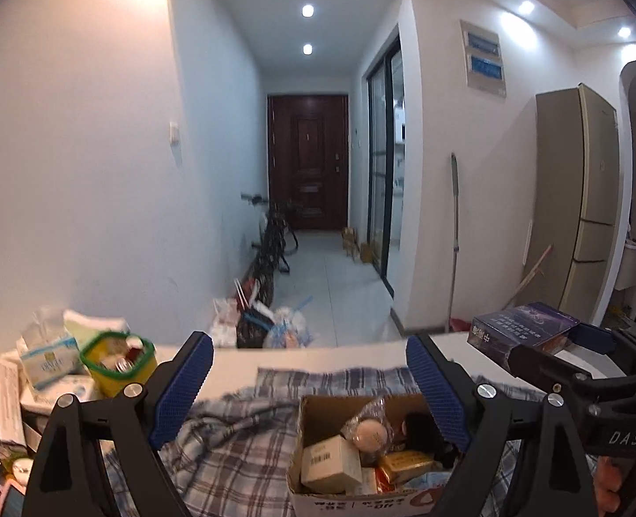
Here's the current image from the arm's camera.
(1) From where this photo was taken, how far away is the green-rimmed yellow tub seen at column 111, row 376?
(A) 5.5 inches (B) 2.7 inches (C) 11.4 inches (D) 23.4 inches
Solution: (C) 11.4 inches
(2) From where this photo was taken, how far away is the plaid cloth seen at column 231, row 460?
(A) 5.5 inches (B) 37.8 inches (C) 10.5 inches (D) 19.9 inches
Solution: (C) 10.5 inches
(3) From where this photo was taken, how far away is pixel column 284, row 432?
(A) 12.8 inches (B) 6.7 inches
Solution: (A) 12.8 inches
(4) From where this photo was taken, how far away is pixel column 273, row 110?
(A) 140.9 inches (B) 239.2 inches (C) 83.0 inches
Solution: (A) 140.9 inches
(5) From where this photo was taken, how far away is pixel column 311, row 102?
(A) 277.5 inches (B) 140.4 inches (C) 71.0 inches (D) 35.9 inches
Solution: (B) 140.4 inches
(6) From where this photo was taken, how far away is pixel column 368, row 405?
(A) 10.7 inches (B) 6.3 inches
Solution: (A) 10.7 inches
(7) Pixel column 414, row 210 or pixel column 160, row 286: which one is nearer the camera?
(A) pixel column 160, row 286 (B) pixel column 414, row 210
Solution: (A) pixel column 160, row 286
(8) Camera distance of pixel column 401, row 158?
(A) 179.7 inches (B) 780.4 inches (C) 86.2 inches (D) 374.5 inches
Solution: (C) 86.2 inches
